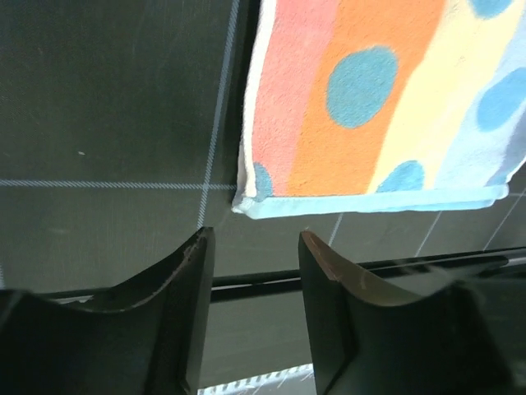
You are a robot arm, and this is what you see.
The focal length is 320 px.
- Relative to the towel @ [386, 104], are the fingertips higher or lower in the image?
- Lower
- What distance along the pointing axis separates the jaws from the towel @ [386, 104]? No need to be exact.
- 9 cm
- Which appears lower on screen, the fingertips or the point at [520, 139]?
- The fingertips
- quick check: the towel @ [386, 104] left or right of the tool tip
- Right
